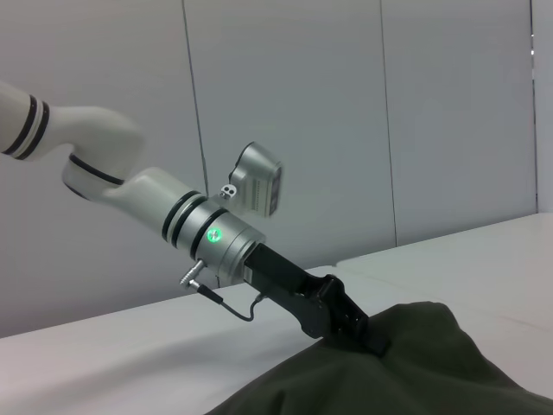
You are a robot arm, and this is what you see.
Nearer to camera: the spot at (261, 354), or the spot at (210, 59)?
(A) the spot at (261, 354)
(B) the spot at (210, 59)
=> A
what is distance of the spot at (513, 317) to the camera
(A) 61.8 centimetres
(B) 112.5 centimetres
=> A
Estimate the camera's range to the spot at (530, 362).
(A) 50.1 centimetres
(B) 153.3 centimetres
(C) 87.6 centimetres
=> A
whether the spot at (312, 249) is farther from the viewer than the spot at (48, 291)
(A) Yes
(B) No
=> A
